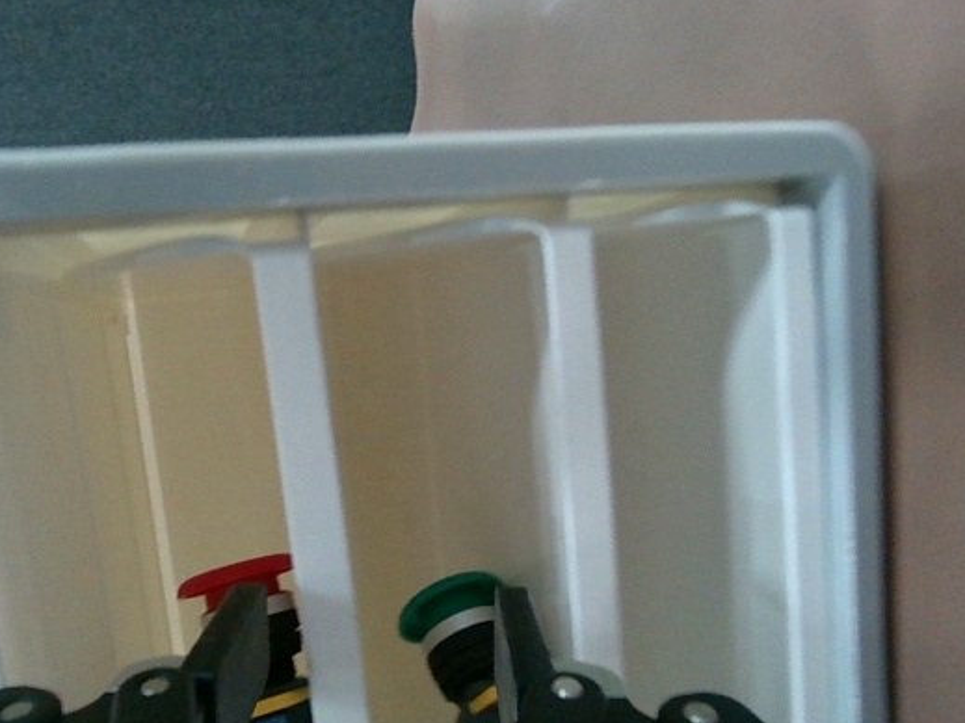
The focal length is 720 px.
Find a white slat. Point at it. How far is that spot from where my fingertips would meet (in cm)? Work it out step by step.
Where the fingertips would meet: at (377, 648), depth ≈ 16.4 cm
White slat: at (309, 534), depth ≈ 15.5 cm
Forward = object depth - fingertip depth = 15.5 - 16.4 = -0.9 cm
Right of the fingertips ≈ -1.4 cm
Down from the fingertips ≈ -2.8 cm
Distance = √(forward² + right² + down²) = √((-0.9)² + (-1.4)² + (-2.8)²) = 3.3 cm
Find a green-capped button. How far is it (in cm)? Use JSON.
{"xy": [450, 603], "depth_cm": 23.4}
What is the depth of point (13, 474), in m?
0.14
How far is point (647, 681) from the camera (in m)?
0.25
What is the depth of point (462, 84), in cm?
45.6
